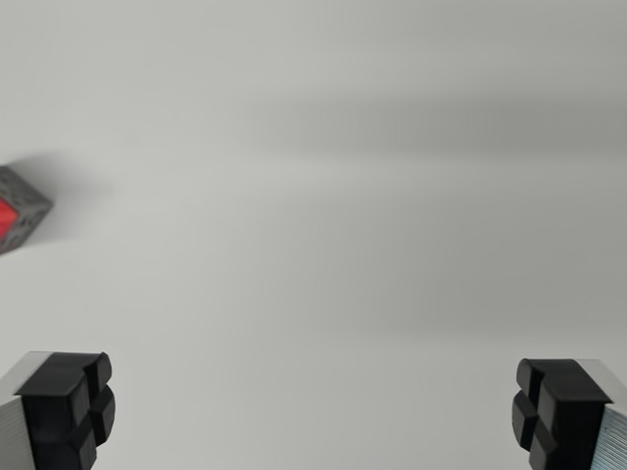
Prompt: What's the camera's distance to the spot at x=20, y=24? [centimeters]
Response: around 42.6 cm

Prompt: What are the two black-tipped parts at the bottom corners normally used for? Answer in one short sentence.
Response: They are gripper fingers, used for grasping and holding objects.

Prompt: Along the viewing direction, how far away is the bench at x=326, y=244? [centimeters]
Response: around 46.4 cm

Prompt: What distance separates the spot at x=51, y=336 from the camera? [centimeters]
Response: around 47.5 cm

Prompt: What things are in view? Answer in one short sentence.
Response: A plain pale grey surface, part of a dark grey and red block-like object, and two black-tipped gripper fingers are in view.

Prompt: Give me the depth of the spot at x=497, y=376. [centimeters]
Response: around 49.0 cm

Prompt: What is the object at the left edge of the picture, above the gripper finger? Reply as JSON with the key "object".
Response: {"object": "dark grey patterned block-like object with a red face, partly cut off"}

